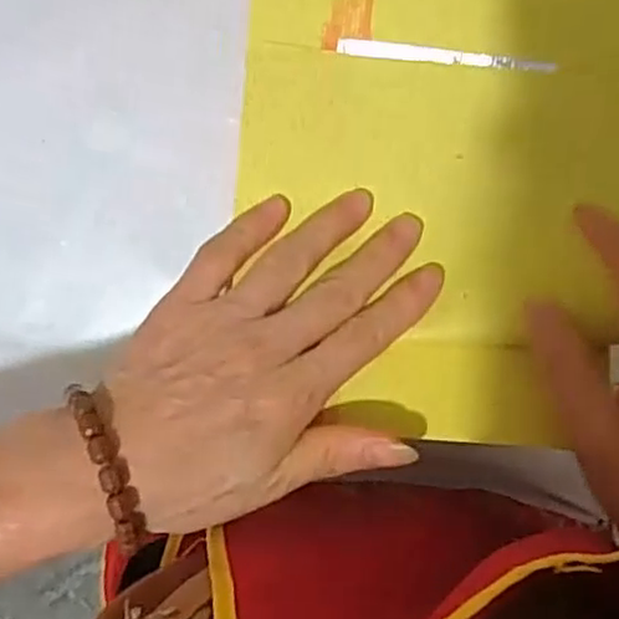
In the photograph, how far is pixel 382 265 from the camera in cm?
30.8

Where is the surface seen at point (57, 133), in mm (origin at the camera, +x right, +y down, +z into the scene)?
(-135, -95, 441)

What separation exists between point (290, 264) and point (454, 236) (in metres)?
0.069

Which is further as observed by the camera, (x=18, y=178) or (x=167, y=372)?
(x=18, y=178)

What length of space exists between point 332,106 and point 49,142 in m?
0.193

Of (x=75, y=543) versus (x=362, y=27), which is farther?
(x=362, y=27)

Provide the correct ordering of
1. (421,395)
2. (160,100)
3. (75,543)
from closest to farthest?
(75,543)
(421,395)
(160,100)

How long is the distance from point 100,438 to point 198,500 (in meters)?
0.039

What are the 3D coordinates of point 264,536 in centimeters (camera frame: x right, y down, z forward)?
(-1.7, 8.7, 30.4)

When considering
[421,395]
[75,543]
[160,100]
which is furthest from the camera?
[160,100]

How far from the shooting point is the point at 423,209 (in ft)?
1.047

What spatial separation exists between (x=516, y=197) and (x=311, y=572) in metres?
0.164

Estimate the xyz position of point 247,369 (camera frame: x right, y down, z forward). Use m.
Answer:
(-0.022, 0.022, 0.284)

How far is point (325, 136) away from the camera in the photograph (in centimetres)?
32.1

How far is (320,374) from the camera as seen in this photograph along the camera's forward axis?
290 mm

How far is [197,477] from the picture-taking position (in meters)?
0.278

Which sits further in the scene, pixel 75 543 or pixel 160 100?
pixel 160 100

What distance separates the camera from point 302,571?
0.903 feet

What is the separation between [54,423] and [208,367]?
0.181ft

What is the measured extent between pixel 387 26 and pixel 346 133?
4.5 cm

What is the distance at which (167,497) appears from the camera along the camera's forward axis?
27.6cm

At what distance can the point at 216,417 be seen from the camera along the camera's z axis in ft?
0.922

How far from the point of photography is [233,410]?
28.2cm
